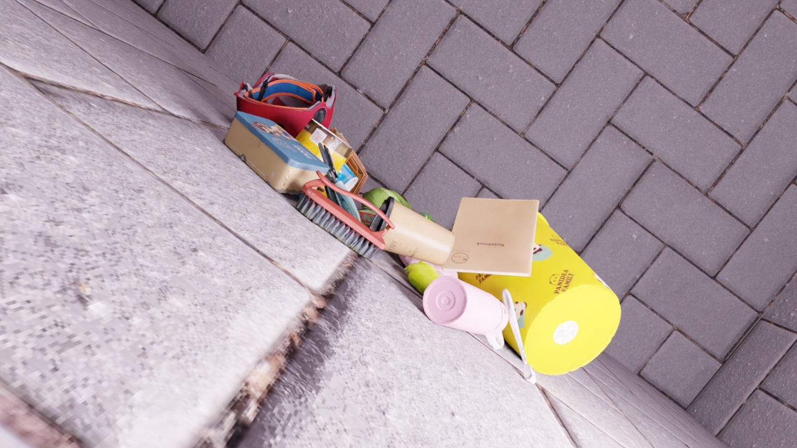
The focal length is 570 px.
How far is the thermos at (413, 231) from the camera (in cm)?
94.8
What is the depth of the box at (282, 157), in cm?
89.7
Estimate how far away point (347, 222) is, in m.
0.802
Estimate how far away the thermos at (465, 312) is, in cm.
82.3
